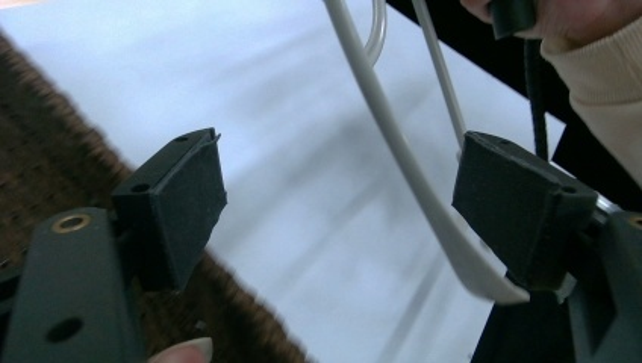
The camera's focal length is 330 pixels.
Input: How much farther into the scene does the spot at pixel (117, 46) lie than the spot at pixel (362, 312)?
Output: 8.2 cm.
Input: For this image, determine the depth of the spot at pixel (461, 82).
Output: 48.5 cm.
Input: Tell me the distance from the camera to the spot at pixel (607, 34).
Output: 20.8 cm.
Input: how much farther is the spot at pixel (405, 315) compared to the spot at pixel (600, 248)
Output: 18.1 cm.
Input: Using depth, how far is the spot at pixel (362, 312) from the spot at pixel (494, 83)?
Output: 44.6 cm.
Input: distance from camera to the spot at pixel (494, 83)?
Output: 51.5 cm.
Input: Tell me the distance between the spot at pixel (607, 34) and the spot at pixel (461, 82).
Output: 28.3 cm.
